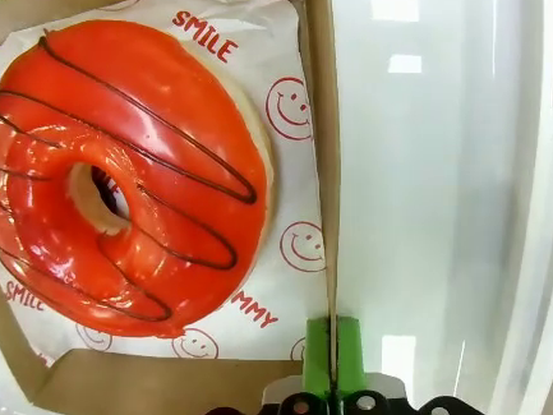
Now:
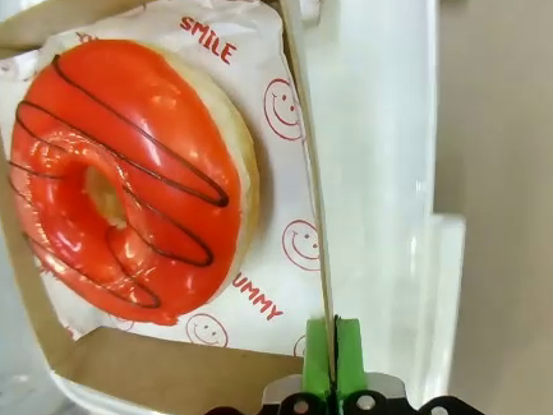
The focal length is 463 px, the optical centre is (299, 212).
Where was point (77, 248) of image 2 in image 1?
moved
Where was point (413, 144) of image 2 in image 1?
[493, 3]
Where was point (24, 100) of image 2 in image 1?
moved
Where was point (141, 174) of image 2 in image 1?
moved
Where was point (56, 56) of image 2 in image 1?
moved
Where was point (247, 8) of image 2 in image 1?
moved
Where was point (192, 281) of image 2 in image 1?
moved
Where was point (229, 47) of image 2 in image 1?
moved
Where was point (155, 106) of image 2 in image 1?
moved
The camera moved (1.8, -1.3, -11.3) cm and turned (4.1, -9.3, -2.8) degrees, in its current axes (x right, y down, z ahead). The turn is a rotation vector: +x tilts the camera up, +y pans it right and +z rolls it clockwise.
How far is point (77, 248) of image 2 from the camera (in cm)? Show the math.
Same point in image 1: it moved, so can't triangulate
Depth by eye ~ 12.9 cm
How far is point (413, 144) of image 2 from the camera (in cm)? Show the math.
Same point in image 1: (493, 3)
Lens distortion: too large to triangulate
Depth by eye ~ 21.5 cm
